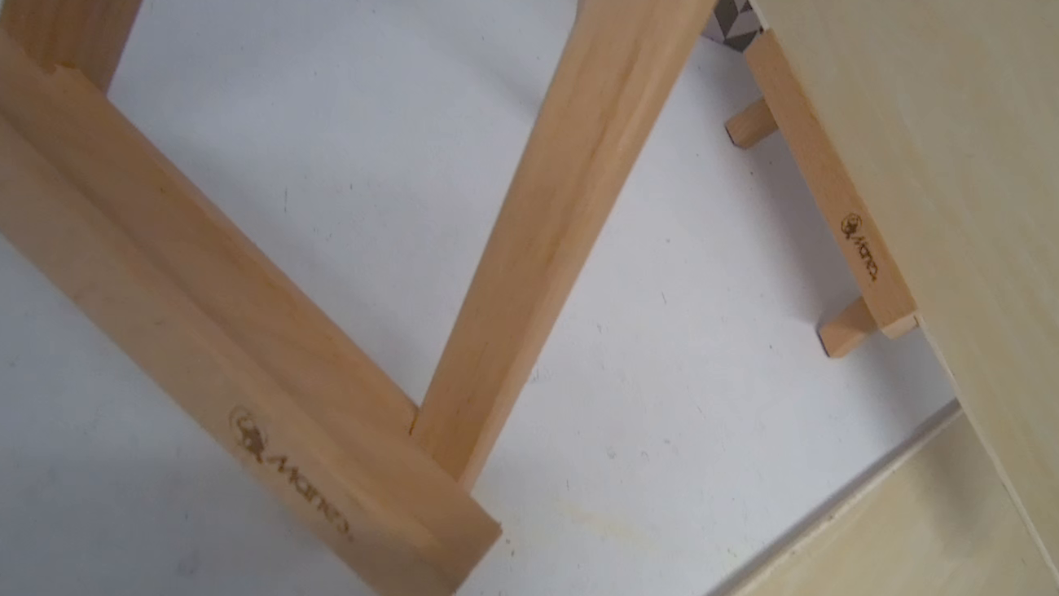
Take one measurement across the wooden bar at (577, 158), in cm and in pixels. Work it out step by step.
Real span ≈ 2.0 cm
Edges: (531, 135), (624, 181)
Span in pixels = √((624 − 531)² + (181 − 135)²) = 104 px
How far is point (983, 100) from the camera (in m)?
0.234
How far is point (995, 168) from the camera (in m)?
0.235
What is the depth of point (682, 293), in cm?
29.3
